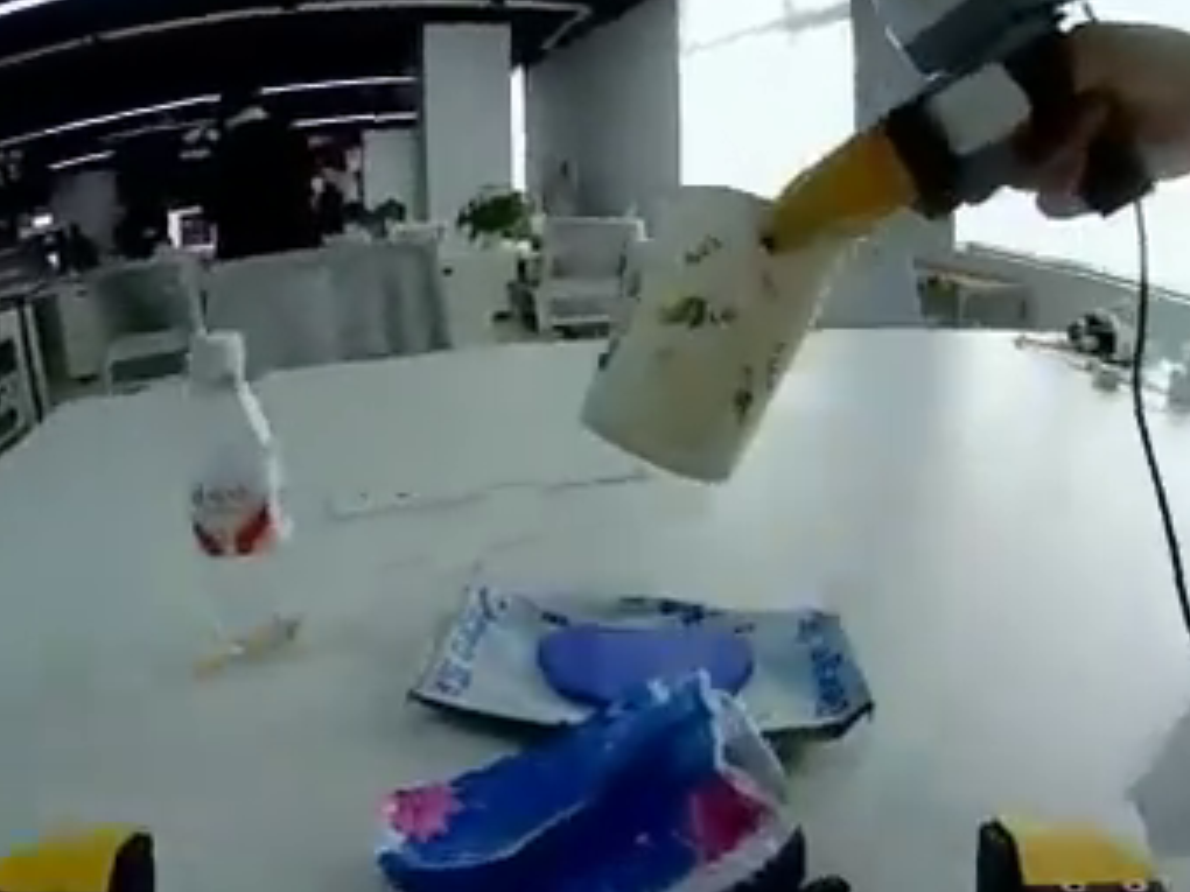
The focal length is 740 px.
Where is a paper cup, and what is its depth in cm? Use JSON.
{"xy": [694, 365], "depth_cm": 21.1}
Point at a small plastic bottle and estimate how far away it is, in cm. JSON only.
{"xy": [243, 522], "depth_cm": 35.5}
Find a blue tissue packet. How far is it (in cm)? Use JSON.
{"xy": [624, 855], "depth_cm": 23.0}
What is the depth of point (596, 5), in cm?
470.4
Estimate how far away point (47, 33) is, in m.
3.31
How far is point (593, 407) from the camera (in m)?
0.23
